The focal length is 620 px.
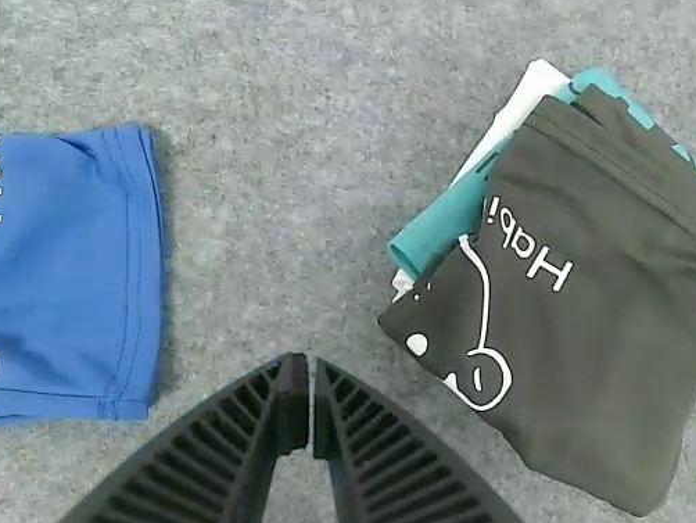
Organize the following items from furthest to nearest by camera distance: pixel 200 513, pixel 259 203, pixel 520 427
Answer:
pixel 259 203 > pixel 520 427 > pixel 200 513

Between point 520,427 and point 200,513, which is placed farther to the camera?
point 520,427

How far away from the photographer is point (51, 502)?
28.2 centimetres

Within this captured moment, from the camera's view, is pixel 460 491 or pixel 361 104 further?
pixel 361 104

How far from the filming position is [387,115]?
1.147ft

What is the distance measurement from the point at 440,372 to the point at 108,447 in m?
0.159

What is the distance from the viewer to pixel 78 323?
0.290 meters

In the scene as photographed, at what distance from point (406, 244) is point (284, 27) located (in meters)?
0.144

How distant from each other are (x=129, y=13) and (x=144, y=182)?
0.328 feet

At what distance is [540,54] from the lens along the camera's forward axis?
0.376 meters

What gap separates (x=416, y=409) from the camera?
31.9cm

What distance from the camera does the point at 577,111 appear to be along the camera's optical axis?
306 millimetres

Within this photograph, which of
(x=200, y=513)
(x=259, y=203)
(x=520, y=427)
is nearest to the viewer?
(x=200, y=513)

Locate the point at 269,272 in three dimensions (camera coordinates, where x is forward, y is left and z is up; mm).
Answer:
(321, 40, -6)

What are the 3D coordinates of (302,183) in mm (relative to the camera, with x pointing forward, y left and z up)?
(333, 24, 41)

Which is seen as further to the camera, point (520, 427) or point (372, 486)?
point (520, 427)

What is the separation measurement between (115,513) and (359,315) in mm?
243

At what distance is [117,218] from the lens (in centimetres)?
30.3

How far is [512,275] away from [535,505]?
0.123 meters

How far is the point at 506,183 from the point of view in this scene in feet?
1.004

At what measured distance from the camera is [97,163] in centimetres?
30.3

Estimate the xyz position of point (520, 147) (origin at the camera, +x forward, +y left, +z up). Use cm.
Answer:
(30.7, -8.4, 5.6)
